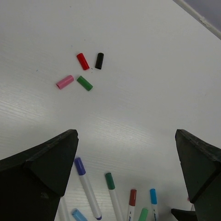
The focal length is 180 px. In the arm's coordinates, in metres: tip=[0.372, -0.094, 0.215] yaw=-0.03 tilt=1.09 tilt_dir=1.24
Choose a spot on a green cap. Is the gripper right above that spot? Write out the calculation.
Green cap: at (84, 83)
Spot straight below the gripper: (75, 134)
Gap right in the image ~ 0.011 m
Gap up in the image ~ 0.093 m
Image right, in the arm's axes = (cos(yaw), sin(yaw)) = (cos(-0.03), sin(-0.03)) = (1.000, -0.030)
Image up, in the arm's axes = (-sin(yaw), cos(yaw)) = (0.030, 1.000)
Move = gap right * image right + gap up * image up = 0.011 * (1.000, -0.030) + 0.093 * (0.030, 1.000) = (0.014, 0.093) m
Goal = tip + move = (0.372, -0.094) + (0.014, 0.093) = (0.386, -0.001) m
Length of the move = sqrt(0.014**2 + 0.093**2) = 0.094 m
Lined up (within 0.02 m)? 0.094 >= 0.02, so no
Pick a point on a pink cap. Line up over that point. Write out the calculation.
Pink cap: at (64, 82)
Spot straight below the gripper: (75, 134)
Gap right in the image ~ -0.025 m
Gap up in the image ~ 0.091 m
Image right, in the arm's axes = (cos(yaw), sin(yaw)) = (cos(-0.03), sin(-0.03)) = (1.000, -0.030)
Image up, in the arm's axes = (-sin(yaw), cos(yaw)) = (0.030, 1.000)
Move = gap right * image right + gap up * image up = -0.025 * (1.000, -0.030) + 0.091 * (0.030, 1.000) = (-0.022, 0.092) m
Goal = tip + move = (0.372, -0.094) + (-0.022, 0.092) = (0.350, -0.002) m
Length of the move = sqrt((-0.022)**2 + 0.092**2) = 0.095 m
Already lined up (within 0.02 m)? 0.095 >= 0.02, so no
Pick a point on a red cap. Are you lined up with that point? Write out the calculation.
Red cap: at (82, 61)
Spot straight below the gripper: (75, 134)
Gap right in the image ~ 0.006 m
Gap up in the image ~ 0.134 m
Image right, in the arm's axes = (cos(yaw), sin(yaw)) = (cos(-0.03), sin(-0.03)) = (1.000, -0.030)
Image up, in the arm's axes = (-sin(yaw), cos(yaw)) = (0.030, 1.000)
Move = gap right * image right + gap up * image up = 0.006 * (1.000, -0.030) + 0.134 * (0.030, 1.000) = (0.010, 0.134) m
Goal = tip + move = (0.372, -0.094) + (0.010, 0.134) = (0.382, 0.040) m
Length of the move = sqrt(0.010**2 + 0.134**2) = 0.134 m
Lined up (within 0.02 m)? 0.134 >= 0.02, so no
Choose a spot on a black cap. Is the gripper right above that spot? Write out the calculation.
Black cap: at (100, 60)
Spot straight below the gripper: (75, 134)
Gap right in the image ~ 0.039 m
Gap up in the image ~ 0.142 m
Image right, in the arm's axes = (cos(yaw), sin(yaw)) = (cos(-0.03), sin(-0.03)) = (1.000, -0.030)
Image up, in the arm's axes = (-sin(yaw), cos(yaw)) = (0.030, 1.000)
Move = gap right * image right + gap up * image up = 0.039 * (1.000, -0.030) + 0.142 * (0.030, 1.000) = (0.043, 0.141) m
Goal = tip + move = (0.372, -0.094) + (0.043, 0.141) = (0.415, 0.047) m
Length of the move = sqrt(0.043**2 + 0.141**2) = 0.147 m
Lined up (within 0.02 m)? 0.147 >= 0.02, so no
